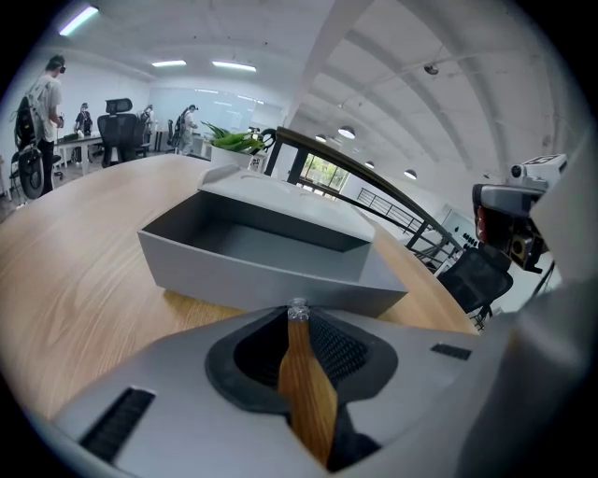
what is distance of the spot at pixel (x=401, y=152) to the camera
Around 15.2 feet.
The spot at pixel (x=345, y=163) — depth?
Around 2.5 feet.
The spot at pixel (x=375, y=154) — depth?
Around 16.3 feet.
From the camera's viewpoint, is the spot at pixel (x=236, y=191) closer in than the spot at pixel (x=398, y=146)?
Yes.
Checking: how far is the spot at pixel (x=310, y=109) from my camera right now?
Around 13.4 feet.
